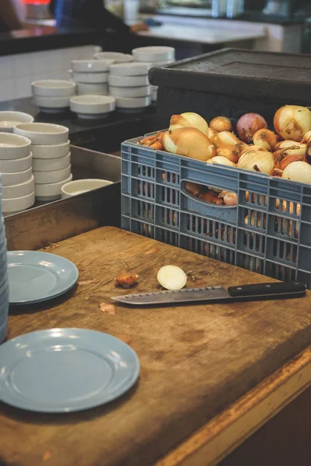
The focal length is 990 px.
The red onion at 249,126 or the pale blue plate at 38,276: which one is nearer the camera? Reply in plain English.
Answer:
Comparing how far the red onion at 249,126 and the pale blue plate at 38,276 are from the camera, the nearer is the pale blue plate.
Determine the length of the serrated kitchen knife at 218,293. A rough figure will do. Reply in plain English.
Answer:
The actual length of the serrated kitchen knife at 218,293 is close to 1 foot.
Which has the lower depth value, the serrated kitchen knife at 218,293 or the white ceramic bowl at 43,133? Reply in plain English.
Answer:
Comparing the serrated kitchen knife at 218,293 and the white ceramic bowl at 43,133, the smaller distance from the camera belongs to the serrated kitchen knife.
